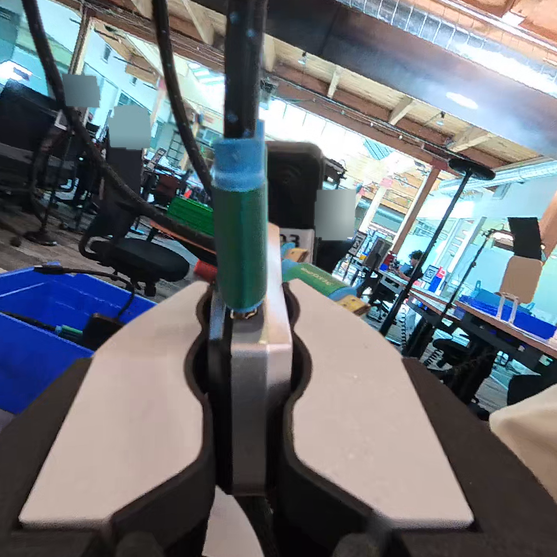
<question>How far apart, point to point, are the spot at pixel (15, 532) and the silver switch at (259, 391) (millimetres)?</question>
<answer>It comes to 46 millimetres.</answer>
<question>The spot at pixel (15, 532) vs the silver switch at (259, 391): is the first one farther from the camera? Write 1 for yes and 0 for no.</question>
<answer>0</answer>
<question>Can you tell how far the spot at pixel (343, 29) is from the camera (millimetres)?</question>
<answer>The depth is 4054 millimetres.</answer>
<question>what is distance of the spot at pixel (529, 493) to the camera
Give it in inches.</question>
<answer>2.6 inches or so.</answer>
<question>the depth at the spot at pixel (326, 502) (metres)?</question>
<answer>Somewhere near 0.065 metres.</answer>
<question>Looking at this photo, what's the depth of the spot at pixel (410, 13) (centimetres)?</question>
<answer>About 350.0 centimetres.</answer>
